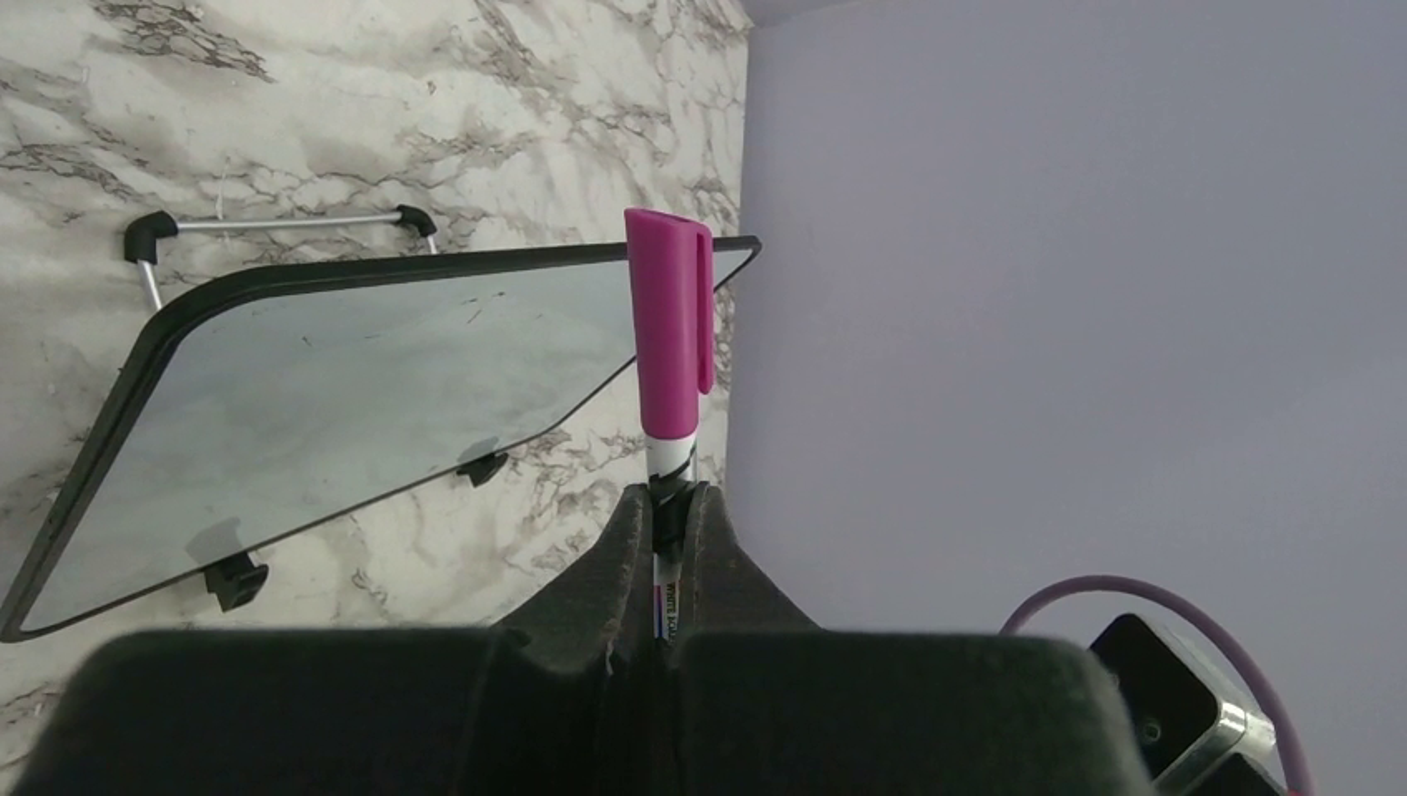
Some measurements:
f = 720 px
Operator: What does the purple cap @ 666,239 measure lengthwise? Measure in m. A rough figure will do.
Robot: Roughly 0.04 metres.
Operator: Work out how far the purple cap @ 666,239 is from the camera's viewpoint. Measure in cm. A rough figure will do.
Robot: It's roughly 12 centimetres from the lens.
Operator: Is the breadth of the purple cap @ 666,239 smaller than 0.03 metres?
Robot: Yes.
